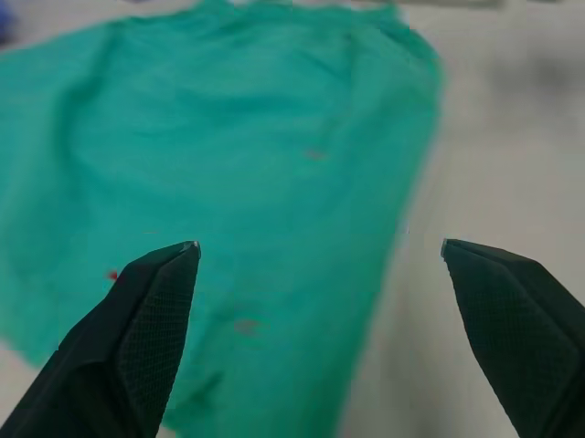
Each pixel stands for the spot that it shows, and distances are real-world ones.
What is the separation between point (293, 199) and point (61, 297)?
0.415 feet

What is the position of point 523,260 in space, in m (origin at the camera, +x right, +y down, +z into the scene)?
(0.050, 0.009, 0.078)

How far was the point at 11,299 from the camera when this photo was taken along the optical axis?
0.572 feet

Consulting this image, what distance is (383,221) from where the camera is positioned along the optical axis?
187 mm

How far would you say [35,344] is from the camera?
16.1cm

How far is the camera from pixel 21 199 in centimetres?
21.0

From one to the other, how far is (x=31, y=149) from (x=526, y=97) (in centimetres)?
34.0

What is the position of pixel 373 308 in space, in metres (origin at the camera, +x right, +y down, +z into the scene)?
(0.035, 0.039, 0.158)

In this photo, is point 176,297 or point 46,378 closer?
point 46,378

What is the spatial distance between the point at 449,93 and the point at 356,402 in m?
0.214

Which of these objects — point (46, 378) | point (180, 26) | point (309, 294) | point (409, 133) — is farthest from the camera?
point (180, 26)

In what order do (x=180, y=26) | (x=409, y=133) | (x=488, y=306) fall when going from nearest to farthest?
(x=488, y=306) < (x=409, y=133) < (x=180, y=26)

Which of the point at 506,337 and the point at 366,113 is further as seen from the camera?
the point at 366,113

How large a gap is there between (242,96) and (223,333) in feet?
0.575

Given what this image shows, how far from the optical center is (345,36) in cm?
30.3

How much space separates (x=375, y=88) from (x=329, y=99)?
3.3 centimetres

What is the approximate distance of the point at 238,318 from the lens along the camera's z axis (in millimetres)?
157

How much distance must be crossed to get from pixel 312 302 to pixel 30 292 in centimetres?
14.0

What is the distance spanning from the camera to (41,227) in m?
0.201

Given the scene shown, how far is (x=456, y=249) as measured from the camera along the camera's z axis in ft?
0.323

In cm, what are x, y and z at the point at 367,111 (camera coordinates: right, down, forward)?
(4.8, -7.1, 23.2)

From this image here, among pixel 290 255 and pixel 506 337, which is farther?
pixel 290 255

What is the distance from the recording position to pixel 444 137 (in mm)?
220
